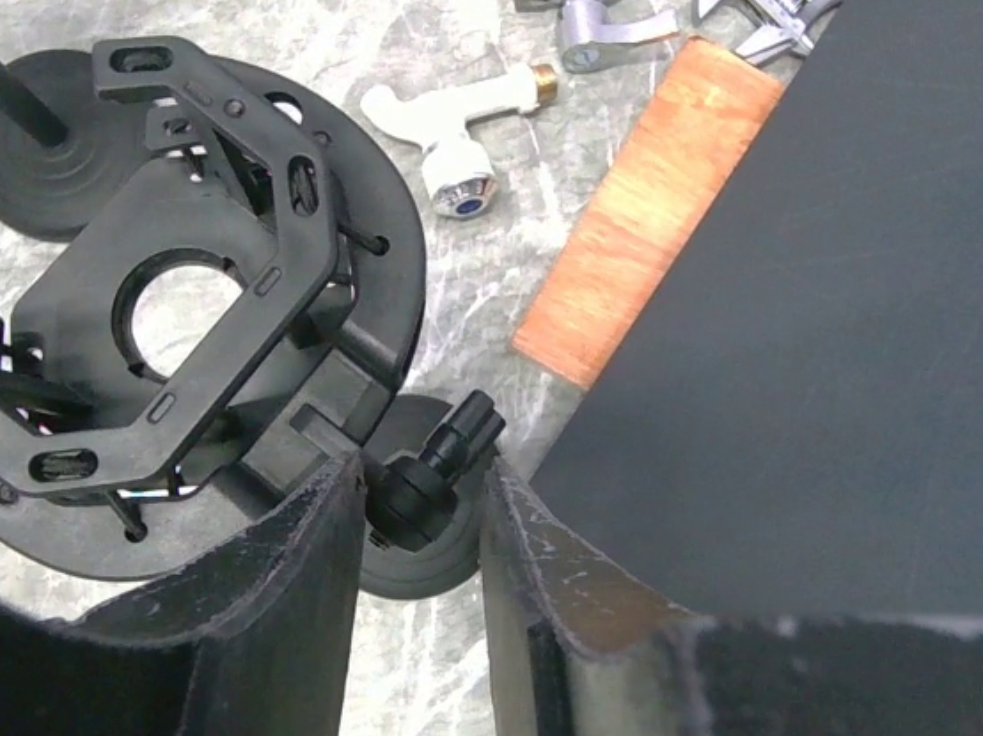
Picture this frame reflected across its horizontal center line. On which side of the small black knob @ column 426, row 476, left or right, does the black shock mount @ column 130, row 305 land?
Left
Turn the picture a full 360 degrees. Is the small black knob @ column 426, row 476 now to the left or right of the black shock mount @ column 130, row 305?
Right
